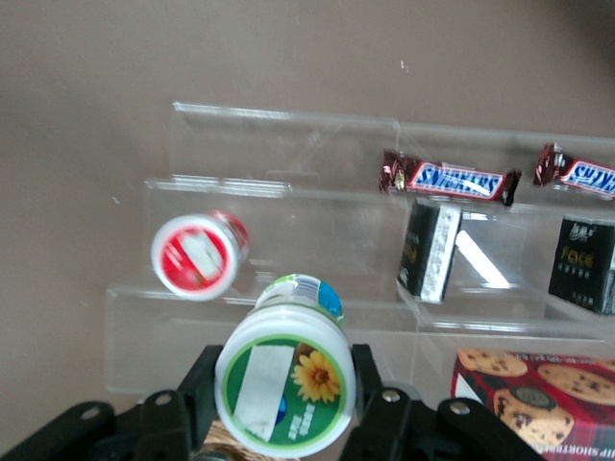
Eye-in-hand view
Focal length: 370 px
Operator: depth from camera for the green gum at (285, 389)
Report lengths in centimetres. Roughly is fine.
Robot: around 13 cm
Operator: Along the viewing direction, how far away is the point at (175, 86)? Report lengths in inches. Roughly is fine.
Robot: around 16 in
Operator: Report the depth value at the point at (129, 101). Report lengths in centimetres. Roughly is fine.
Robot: around 39 cm
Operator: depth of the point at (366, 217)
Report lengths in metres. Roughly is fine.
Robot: around 0.42 m
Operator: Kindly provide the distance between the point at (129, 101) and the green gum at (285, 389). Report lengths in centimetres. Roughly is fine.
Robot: around 38 cm
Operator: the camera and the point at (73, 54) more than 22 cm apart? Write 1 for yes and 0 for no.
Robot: 1
